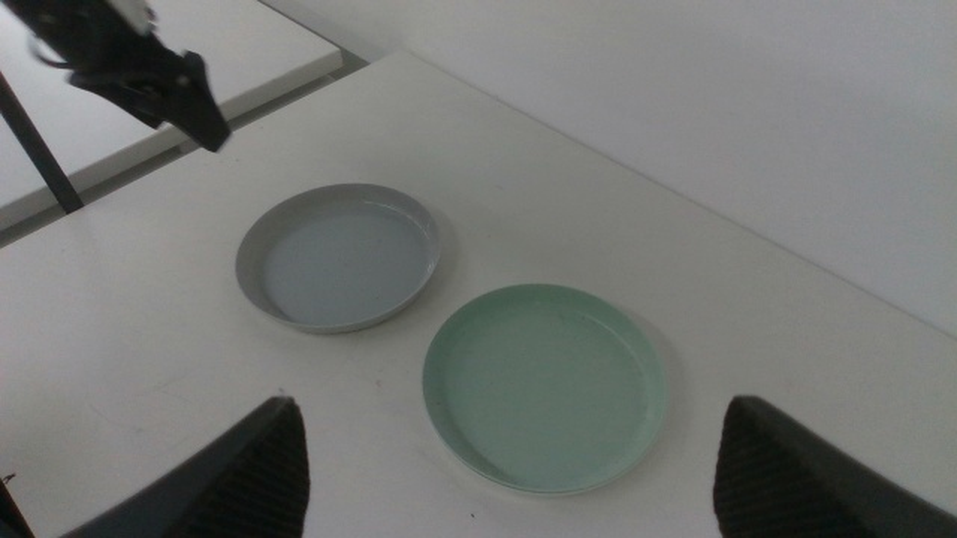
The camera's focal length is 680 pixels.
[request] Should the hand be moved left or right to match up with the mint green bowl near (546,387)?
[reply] Right.
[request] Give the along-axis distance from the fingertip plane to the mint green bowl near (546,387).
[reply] 14.6 inches.
